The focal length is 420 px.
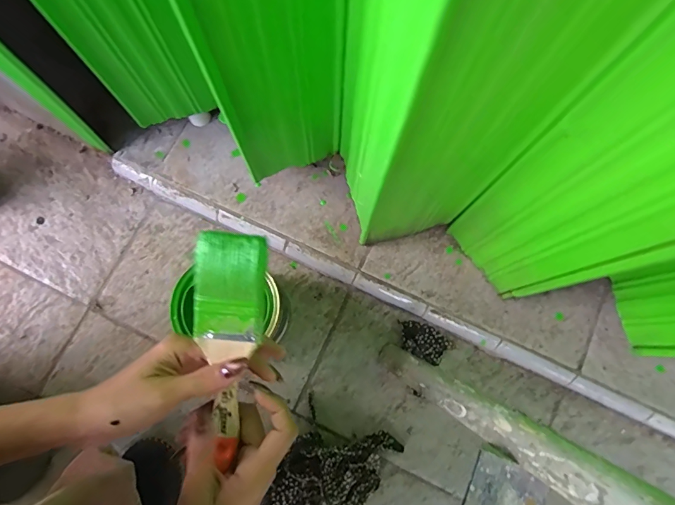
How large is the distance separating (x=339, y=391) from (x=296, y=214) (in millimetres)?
231

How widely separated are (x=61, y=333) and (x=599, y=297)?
0.687 metres

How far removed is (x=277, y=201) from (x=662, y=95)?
0.414 meters

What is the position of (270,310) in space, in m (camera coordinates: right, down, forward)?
(-0.068, 0.060, 0.425)

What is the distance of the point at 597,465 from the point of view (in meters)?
0.241

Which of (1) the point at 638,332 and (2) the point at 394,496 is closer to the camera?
(1) the point at 638,332

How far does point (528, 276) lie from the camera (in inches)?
17.16

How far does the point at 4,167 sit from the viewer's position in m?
0.574

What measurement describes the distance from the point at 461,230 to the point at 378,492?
328 millimetres

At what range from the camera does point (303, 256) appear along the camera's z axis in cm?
54.4

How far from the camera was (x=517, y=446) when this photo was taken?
290 millimetres

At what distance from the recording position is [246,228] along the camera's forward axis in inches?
21.63

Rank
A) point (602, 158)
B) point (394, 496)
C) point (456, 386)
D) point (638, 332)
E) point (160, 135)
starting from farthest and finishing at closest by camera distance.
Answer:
point (160, 135)
point (394, 496)
point (638, 332)
point (456, 386)
point (602, 158)

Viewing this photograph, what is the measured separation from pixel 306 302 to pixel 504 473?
0.321 metres

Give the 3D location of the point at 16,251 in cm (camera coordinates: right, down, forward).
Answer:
(-42.4, -0.1, 55.0)

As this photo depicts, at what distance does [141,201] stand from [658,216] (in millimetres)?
566

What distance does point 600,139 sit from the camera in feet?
0.847

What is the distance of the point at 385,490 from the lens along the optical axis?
0.503m

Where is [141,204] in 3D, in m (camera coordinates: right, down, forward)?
(-0.269, -0.065, 0.571)

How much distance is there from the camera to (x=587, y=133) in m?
0.264

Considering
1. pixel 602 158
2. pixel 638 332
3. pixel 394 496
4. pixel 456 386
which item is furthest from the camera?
pixel 394 496

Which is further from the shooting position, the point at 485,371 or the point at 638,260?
the point at 485,371
